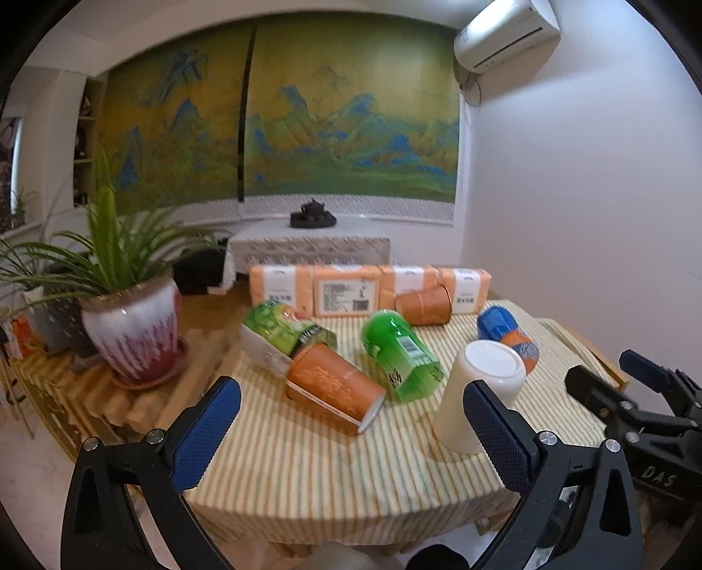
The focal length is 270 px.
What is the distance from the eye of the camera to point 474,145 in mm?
1521

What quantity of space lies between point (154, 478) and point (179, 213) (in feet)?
6.767

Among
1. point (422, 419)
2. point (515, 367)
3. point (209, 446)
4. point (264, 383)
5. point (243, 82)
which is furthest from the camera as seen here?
point (243, 82)

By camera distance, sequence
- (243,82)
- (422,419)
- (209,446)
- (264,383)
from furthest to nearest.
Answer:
(243,82), (264,383), (422,419), (209,446)

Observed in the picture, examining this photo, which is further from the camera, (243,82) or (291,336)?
(243,82)

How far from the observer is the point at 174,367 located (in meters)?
0.329

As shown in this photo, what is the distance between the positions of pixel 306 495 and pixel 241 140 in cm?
188.9

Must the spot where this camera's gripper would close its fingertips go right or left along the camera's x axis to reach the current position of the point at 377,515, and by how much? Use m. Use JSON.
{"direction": "right", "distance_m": 0.020}

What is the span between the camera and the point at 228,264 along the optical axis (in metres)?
1.099

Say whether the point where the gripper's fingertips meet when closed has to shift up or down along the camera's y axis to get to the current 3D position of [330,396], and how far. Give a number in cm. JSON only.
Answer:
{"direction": "down", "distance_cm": 5.5}

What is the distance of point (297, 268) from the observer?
450 mm

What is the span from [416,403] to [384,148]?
5.583 feet

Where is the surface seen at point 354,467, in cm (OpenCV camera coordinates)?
(0.2, 15.3, 21.0)

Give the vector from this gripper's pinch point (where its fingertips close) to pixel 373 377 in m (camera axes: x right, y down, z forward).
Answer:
(0.027, 0.066, 0.202)

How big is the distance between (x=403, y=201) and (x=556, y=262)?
1.096 meters

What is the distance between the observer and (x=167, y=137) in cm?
134.6

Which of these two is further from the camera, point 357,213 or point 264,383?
point 357,213

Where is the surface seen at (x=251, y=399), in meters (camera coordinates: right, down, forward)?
(-0.117, 0.117, 0.282)

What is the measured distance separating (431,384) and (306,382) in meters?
0.142

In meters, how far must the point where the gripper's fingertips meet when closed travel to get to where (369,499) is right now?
0.142

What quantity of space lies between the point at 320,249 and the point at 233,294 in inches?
21.41

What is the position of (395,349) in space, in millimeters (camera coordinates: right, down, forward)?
(49, 58, 300)

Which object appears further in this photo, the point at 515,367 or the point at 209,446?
the point at 515,367

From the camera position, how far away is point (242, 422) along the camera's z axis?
0.248m

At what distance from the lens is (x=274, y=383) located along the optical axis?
12.25 inches

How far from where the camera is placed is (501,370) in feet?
0.653

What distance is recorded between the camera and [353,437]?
244 millimetres
